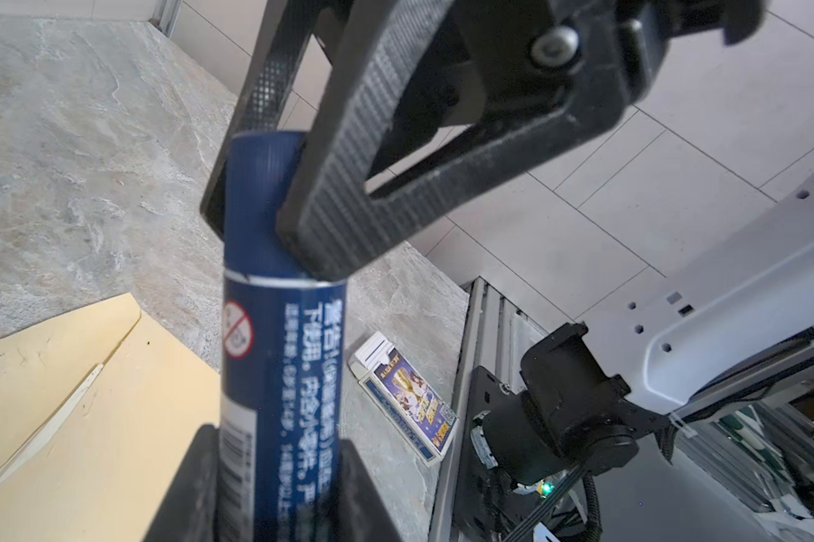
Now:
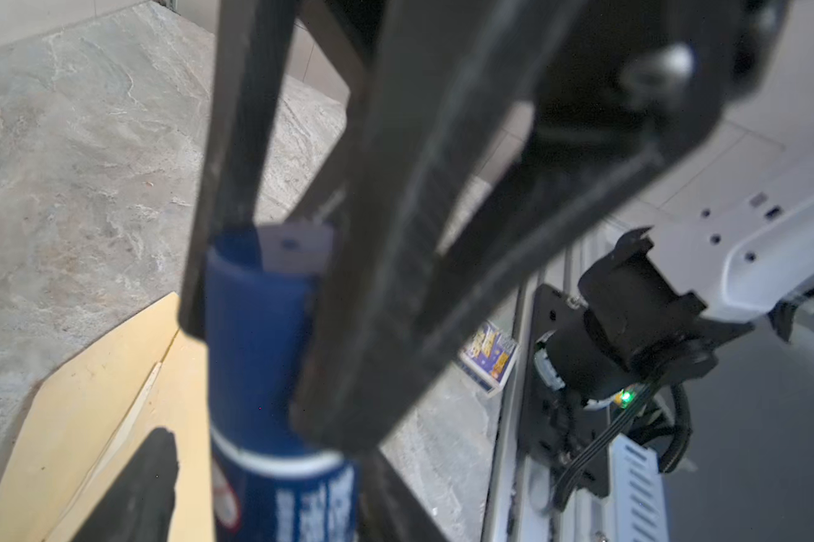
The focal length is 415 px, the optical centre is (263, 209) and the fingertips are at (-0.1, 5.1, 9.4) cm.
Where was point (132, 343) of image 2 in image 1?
[73, 337]
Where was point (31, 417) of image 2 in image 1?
out of view
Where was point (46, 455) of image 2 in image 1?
out of view
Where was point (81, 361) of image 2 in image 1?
[11, 343]
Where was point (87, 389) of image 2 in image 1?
[14, 375]
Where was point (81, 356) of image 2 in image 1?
[12, 338]
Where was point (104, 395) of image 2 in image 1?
[32, 386]
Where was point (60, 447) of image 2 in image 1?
out of view
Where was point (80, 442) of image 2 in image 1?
out of view
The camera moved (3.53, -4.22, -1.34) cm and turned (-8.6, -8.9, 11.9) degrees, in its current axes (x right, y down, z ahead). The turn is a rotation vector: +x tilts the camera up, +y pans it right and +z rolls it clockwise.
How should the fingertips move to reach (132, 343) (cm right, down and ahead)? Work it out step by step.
In image 1: (73, 337)
Lens distortion: small
With the camera's turn undone = (73, 337) rotated by (8.6, 8.9, -11.9) degrees = (173, 293)
Disparity in y = 293 - 343 = -50 px
Pixels from centre = 293 - 209 = 84 px
Depth = (focal length · move down - pixels from centre · move ahead) / disparity = (415 · (-4.22) - 84 · (-1.34)) / (-50) = (-1751.3 - (-112.56)) / (-50) = -1638.74 / (-50) = 32.8 cm
Right of the camera ≈ -10.3 cm
Down from the camera ≈ 9.9 cm
Offset = (right, down, depth) - fingertips = (-10.3, 9.9, 32.8) - (-0.1, 5.1, 9.4) = (-10.2, 4.8, 23.4) cm
Between the fingers? no
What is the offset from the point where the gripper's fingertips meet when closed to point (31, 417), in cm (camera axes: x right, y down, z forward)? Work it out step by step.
In image 1: out of view, so can't triangulate
Estimated depth ≈ 28.7 cm
Right of the camera ≈ -16.0 cm
Down from the camera ≈ 13.4 cm
Offset = (right, down, depth) - fingertips = (-16.0, 13.4, 28.7) - (-0.1, 5.1, 9.4) = (-15.9, 8.3, 19.3) cm
Between the fingers? no
